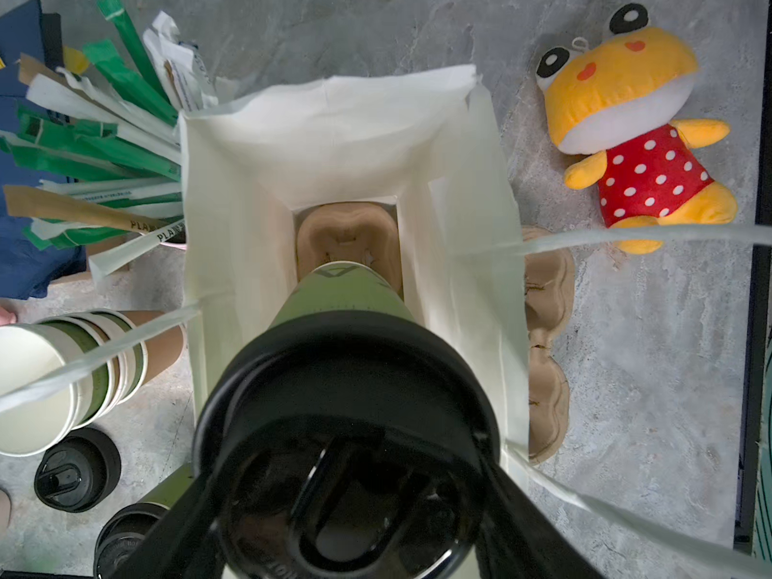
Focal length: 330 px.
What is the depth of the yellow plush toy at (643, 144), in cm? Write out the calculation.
True span ≈ 17.2 cm
Edges: (610, 37), (668, 224)
Span in the image = √((668 − 610)² + (224 − 37)²) = 196 px
Depth = focal length × true span / span in the image = 330 × 17.2 / 196 = 29.0 cm
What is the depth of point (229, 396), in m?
0.081
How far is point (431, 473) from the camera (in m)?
0.069
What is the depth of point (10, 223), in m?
0.353
